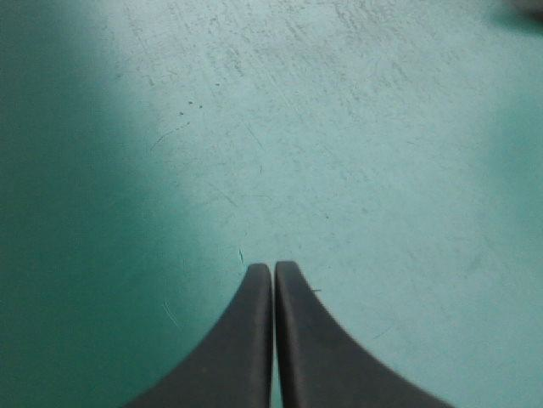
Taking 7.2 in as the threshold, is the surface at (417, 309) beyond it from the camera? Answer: yep
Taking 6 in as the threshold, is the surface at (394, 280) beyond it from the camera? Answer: yep
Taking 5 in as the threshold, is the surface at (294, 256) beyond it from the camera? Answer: yep
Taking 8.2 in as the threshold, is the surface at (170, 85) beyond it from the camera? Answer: yep
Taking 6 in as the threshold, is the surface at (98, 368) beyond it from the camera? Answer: yep
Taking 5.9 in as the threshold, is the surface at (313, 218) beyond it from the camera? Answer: yep
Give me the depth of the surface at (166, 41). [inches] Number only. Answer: 16.0
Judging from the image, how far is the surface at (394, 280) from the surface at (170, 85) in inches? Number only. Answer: 9.7
